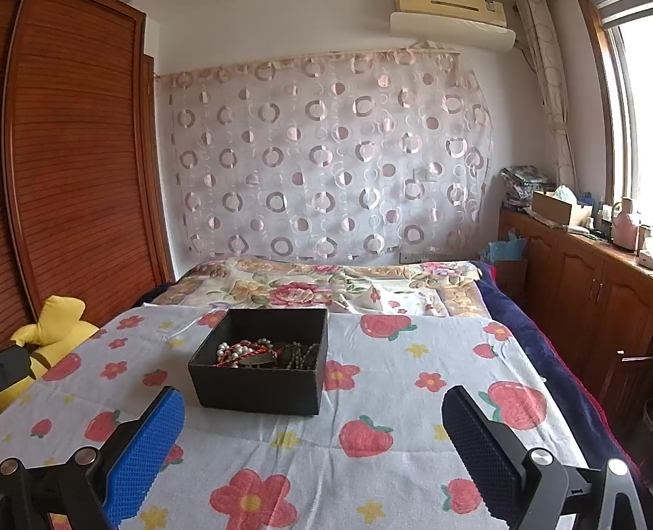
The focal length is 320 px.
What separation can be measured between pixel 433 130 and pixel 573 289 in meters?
1.318

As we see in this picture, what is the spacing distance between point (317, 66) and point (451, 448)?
2.230 meters

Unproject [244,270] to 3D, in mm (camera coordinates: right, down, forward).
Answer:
(-377, 21, 1436)

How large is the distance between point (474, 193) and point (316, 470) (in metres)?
2.166

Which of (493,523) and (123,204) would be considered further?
(123,204)

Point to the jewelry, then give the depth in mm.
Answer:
[264, 353], 329 mm

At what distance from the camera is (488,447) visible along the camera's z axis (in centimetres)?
6.7

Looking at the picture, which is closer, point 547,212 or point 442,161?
point 547,212

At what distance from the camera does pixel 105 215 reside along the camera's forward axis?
98.5cm

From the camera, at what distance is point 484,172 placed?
1.947 meters

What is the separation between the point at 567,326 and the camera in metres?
1.214

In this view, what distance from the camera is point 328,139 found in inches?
78.94

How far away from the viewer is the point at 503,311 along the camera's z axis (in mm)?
1012

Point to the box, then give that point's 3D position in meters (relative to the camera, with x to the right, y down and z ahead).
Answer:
(259, 384), at (-0.062, 0.109, 0.270)

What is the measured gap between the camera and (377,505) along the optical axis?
7.14 inches

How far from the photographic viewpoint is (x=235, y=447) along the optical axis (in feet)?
0.789

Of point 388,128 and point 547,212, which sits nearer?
point 547,212

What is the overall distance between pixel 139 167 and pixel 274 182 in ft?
3.464

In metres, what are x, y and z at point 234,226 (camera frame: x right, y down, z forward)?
(-0.664, -0.287, 2.230)
